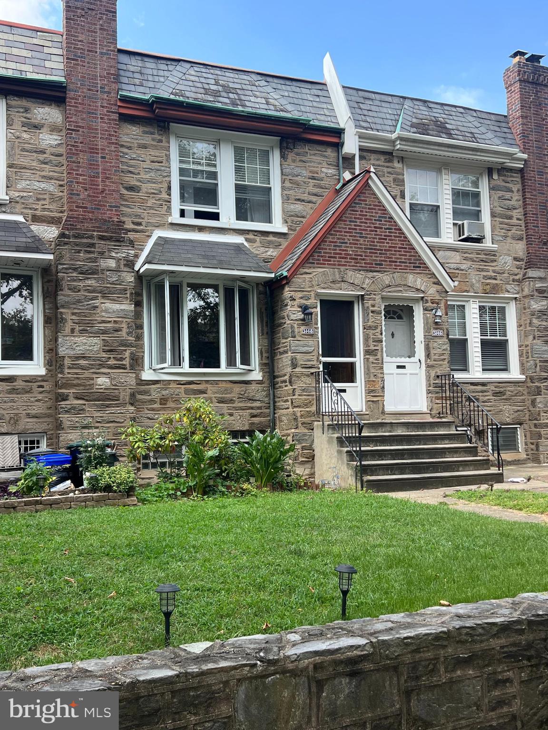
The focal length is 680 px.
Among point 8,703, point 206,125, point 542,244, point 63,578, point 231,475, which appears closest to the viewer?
point 8,703

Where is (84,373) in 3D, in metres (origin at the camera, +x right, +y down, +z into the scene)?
(-3.41, 0.15, 12.21)

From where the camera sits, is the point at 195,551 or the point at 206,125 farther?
the point at 206,125

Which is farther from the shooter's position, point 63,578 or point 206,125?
point 206,125

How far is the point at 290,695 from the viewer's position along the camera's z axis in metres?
3.47

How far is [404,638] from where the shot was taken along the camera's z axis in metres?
3.72

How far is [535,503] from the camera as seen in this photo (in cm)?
945

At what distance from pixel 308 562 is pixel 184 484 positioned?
5.50m

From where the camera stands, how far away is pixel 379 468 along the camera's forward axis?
454 inches

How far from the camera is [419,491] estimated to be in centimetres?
1120

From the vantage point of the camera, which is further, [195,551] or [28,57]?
[28,57]

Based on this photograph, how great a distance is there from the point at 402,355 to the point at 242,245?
408 cm

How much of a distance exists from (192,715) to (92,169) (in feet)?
37.3

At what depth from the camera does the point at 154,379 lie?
512 inches

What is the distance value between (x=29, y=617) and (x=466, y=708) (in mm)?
2857

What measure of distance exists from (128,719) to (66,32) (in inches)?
514

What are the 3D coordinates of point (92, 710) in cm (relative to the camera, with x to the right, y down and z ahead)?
(-82, 156, 307)

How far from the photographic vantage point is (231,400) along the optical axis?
13.5 metres

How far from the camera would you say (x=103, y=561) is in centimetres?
597

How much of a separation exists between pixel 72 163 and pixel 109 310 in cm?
286

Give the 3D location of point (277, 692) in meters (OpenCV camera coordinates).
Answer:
(0.02, 1.66, 3.44)

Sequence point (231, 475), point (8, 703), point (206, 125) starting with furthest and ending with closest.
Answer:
1. point (206, 125)
2. point (231, 475)
3. point (8, 703)

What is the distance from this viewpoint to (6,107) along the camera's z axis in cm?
1257
